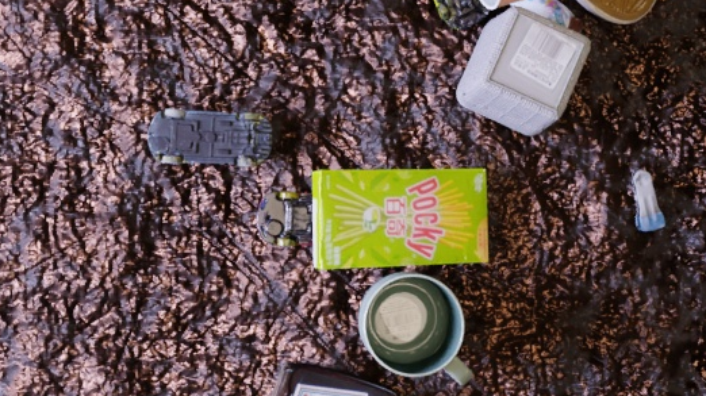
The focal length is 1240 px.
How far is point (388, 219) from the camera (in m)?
1.076
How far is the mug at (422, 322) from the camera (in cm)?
105.6
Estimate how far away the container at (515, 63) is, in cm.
110.0
